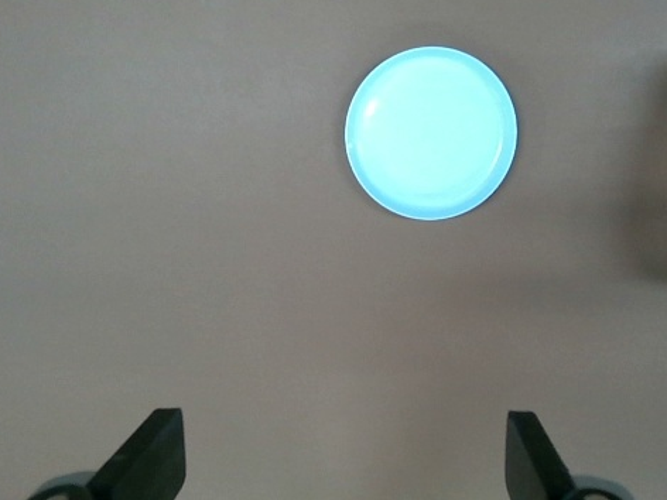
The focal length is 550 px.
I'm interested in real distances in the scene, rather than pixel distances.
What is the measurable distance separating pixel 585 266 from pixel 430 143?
8.98 inches

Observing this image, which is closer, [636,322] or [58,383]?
[636,322]

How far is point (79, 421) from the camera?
2.422ft

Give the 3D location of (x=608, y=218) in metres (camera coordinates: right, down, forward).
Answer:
(0.309, -0.036, 0.591)

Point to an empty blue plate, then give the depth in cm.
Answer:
[433, 133], 59.2 cm

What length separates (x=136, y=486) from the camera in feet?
0.420

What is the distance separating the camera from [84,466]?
2.467ft

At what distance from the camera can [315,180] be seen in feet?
2.065

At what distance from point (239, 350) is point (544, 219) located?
1.299 feet

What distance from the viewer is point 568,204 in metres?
0.595

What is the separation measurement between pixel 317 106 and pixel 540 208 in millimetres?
276

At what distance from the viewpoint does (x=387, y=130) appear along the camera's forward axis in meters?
0.598

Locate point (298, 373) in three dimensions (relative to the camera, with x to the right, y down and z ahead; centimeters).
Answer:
(-4.1, 15.1, 68.2)

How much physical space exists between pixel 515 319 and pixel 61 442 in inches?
23.75

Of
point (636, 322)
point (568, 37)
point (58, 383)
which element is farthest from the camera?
point (58, 383)

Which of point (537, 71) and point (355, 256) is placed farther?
point (355, 256)

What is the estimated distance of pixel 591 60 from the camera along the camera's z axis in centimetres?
56.0

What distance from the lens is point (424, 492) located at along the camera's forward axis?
27.30 inches
